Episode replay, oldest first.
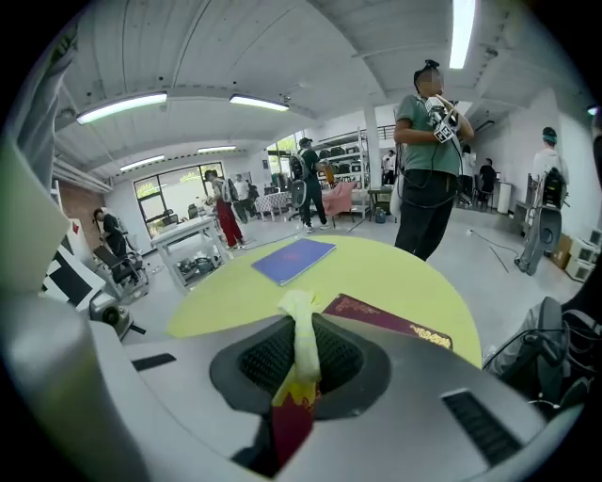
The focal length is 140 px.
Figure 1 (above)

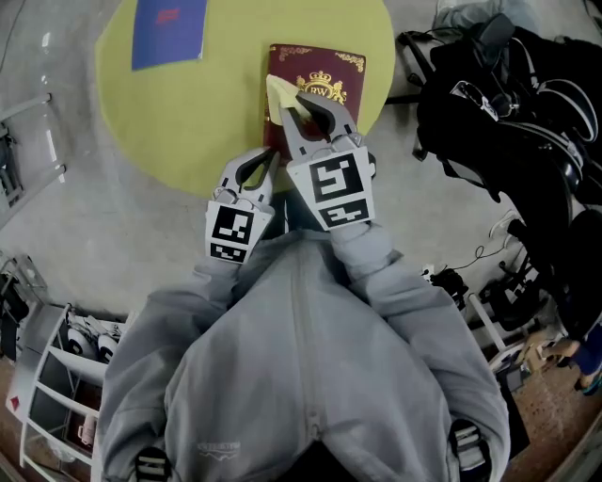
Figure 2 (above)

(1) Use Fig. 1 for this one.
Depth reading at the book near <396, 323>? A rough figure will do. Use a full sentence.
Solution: As far as I can tell, the book near <396, 323> is 13 cm from the camera.
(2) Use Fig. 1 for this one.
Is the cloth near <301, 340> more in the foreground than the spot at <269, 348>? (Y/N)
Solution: N.
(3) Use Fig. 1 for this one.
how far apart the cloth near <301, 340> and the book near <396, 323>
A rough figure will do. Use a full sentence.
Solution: The distance of the cloth near <301, 340> from the book near <396, 323> is about 12 cm.
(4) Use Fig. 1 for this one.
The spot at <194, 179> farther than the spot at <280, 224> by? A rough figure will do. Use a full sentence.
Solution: Subtracting the depth of the spot at <280, 224> from that of the spot at <194, 179> gives 92 cm.
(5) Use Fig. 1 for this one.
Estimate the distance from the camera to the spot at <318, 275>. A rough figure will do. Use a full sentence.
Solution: The spot at <318, 275> appears at a camera distance of 31 cm.
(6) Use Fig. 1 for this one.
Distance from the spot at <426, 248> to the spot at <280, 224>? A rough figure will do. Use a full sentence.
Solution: A string stretched from the spot at <280, 224> to the spot at <426, 248> would measure 333 cm.
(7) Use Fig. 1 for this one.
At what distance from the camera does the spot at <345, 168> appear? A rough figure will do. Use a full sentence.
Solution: Seen from the camera, the spot at <345, 168> lies at a depth of 308 cm.
